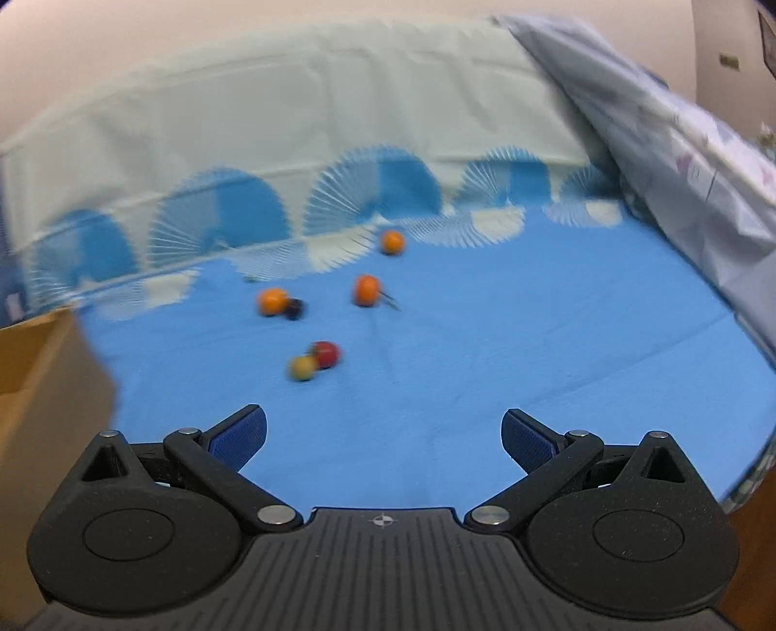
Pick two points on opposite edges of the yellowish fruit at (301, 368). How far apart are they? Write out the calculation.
True size ≈ 3.2 cm
Edges: (287, 371), (317, 365)
Apparent size = √((317 − 287)² + (371 − 365)²) = 31 px
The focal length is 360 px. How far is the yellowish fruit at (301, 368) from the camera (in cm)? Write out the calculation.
Distance = focal length × true size / apparent size = 360 × 3.2 / 31 = 37.2 cm
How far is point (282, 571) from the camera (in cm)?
4.3
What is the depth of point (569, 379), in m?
0.336
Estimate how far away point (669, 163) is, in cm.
51.0
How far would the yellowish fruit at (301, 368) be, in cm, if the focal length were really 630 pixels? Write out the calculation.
Distance = focal length × true size / apparent size = 630 × 3.2 / 31 = 65.0 cm
